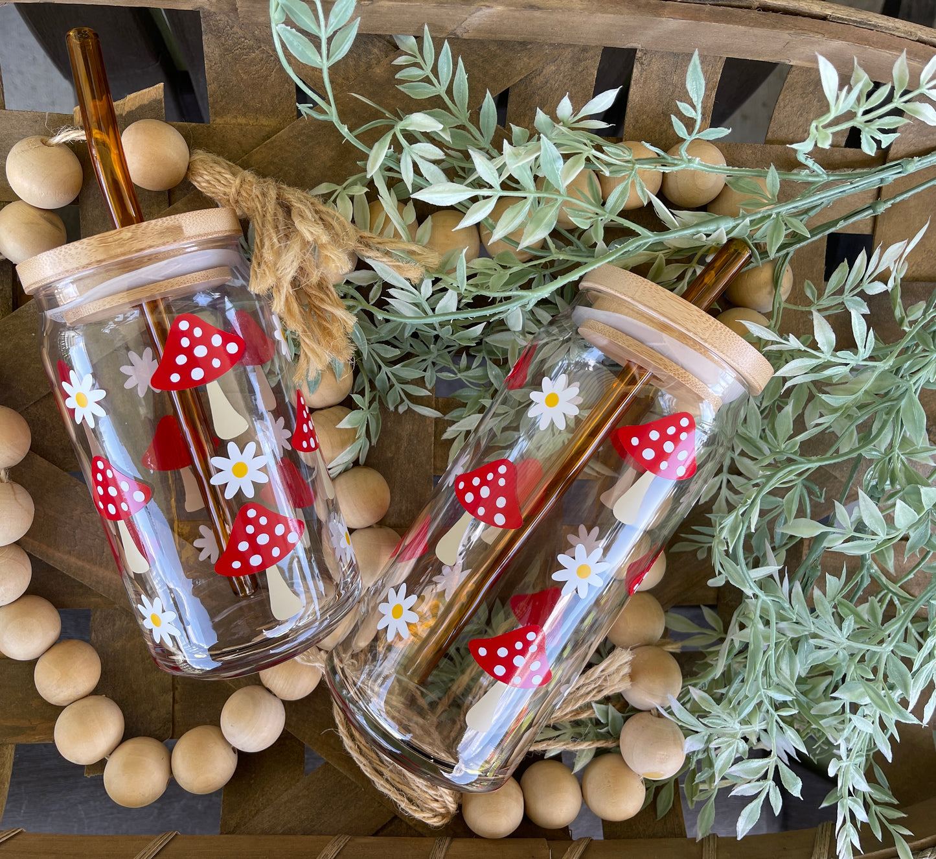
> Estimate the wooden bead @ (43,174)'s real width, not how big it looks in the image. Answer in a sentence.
Side to side, the width of the wooden bead @ (43,174) is about 2.6 centimetres.
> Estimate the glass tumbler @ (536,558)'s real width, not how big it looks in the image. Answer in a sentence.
Side to side, the width of the glass tumbler @ (536,558) is about 6.7 centimetres.
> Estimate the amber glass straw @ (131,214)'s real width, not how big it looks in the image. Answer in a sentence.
Side to side, the width of the amber glass straw @ (131,214) is about 0.7 centimetres.
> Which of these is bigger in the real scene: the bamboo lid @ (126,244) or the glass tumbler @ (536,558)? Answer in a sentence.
Looking at the bamboo lid @ (126,244) and the glass tumbler @ (536,558), the one that is larger in reality is the glass tumbler.
